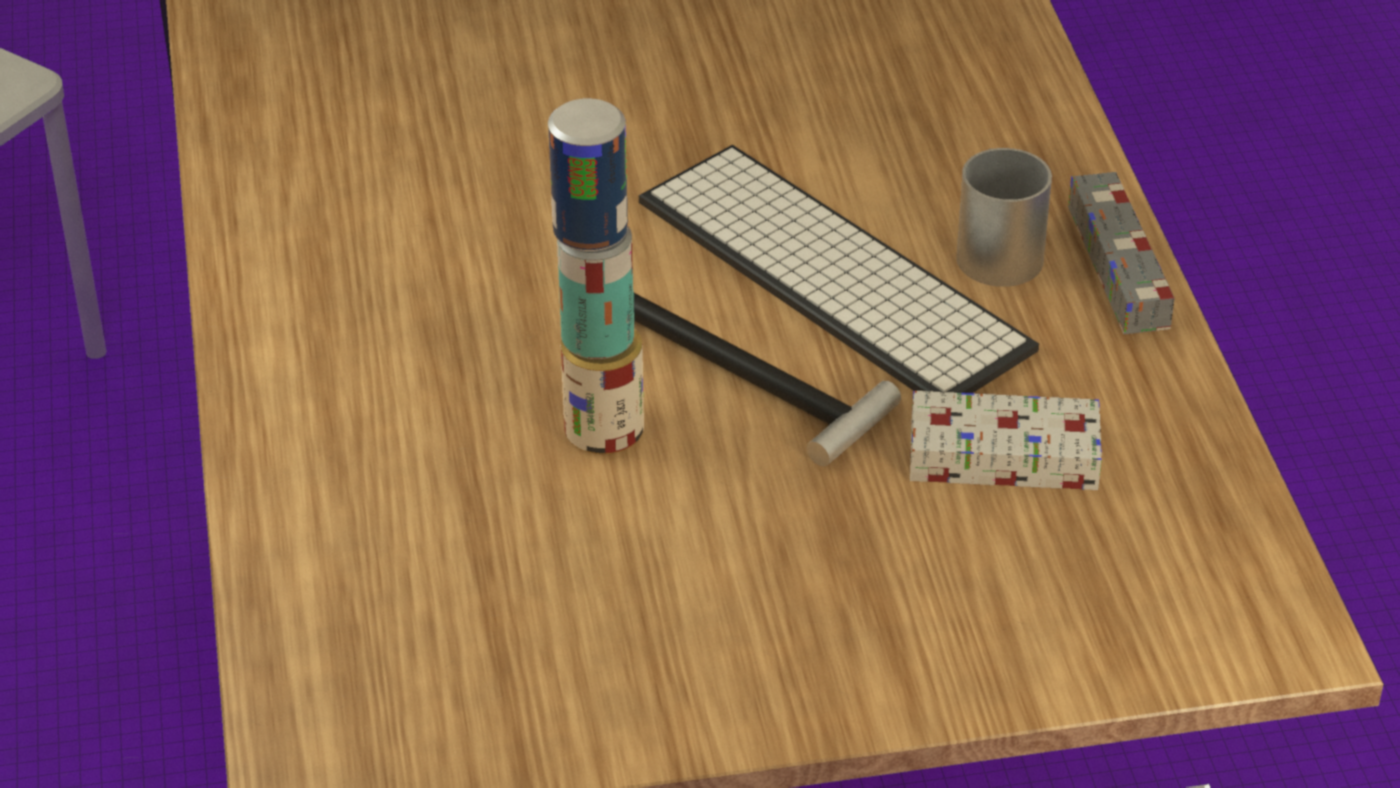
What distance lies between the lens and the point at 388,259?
9.557 ft

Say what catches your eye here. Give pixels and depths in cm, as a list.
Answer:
- can (597, 299): 257.6 cm
- box (1121, 253): 285.3 cm

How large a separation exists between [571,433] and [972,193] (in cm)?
46.6

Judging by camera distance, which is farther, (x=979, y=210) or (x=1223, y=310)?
(x=1223, y=310)

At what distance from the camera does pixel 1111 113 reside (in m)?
4.540

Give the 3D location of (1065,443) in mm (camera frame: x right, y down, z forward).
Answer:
(331, 45, 2646)

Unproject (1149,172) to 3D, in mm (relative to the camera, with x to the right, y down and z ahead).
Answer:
(681, -336, 4425)

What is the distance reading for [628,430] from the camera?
2681 mm

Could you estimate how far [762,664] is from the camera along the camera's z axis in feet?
8.182

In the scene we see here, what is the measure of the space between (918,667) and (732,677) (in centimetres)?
15.9

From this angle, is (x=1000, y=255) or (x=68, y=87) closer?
(x=1000, y=255)

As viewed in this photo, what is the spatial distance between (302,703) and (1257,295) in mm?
2118

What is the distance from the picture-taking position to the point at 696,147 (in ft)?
10.018

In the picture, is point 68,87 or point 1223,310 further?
point 68,87

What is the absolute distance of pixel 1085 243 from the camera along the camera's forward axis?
2923mm

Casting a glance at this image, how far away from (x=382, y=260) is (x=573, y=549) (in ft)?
1.512

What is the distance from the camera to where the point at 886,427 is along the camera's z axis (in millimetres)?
2722

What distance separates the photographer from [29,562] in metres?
3.794
